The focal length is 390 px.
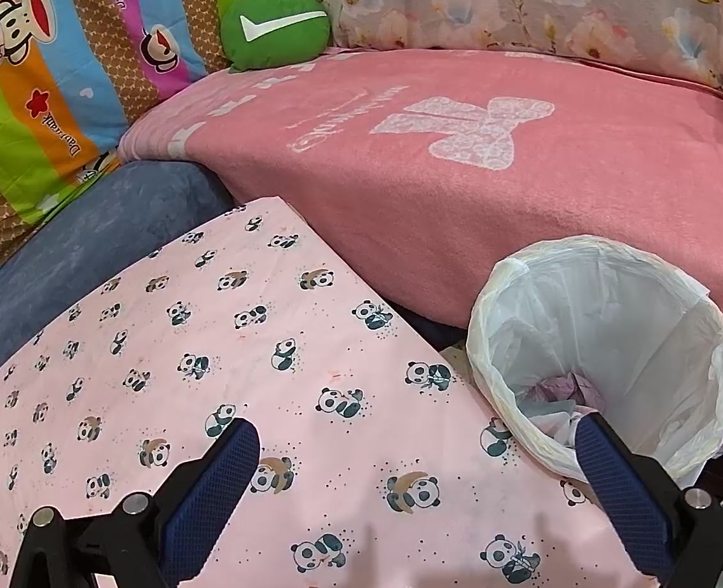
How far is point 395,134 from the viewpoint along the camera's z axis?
494mm

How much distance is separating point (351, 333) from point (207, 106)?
79.1 cm

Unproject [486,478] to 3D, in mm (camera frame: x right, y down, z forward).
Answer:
(77, 120, 223)

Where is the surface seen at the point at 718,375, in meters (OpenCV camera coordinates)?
(0.286, 0.066, 0.214)

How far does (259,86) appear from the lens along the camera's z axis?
0.845 metres

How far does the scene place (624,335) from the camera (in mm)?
364

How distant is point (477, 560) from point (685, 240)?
346 millimetres

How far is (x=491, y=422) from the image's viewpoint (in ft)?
0.817

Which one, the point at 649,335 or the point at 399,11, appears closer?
the point at 649,335

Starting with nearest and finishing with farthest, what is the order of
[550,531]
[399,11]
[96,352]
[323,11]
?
[550,531], [96,352], [399,11], [323,11]

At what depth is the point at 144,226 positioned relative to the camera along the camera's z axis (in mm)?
656

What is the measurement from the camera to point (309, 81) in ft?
2.606

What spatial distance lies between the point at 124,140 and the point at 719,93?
1.495 meters

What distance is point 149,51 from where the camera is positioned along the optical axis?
0.796m

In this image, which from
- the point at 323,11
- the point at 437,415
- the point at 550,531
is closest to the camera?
the point at 550,531

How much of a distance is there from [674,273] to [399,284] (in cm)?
36.0

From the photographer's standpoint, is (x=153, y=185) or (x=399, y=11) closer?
(x=153, y=185)

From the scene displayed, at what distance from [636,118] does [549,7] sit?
0.436 m

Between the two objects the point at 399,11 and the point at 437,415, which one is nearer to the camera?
the point at 437,415

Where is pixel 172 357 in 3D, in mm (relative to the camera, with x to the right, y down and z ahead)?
(-188, 59, 349)

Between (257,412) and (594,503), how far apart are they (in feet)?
0.831

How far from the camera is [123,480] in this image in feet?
0.857

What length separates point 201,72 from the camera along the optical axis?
0.992 meters
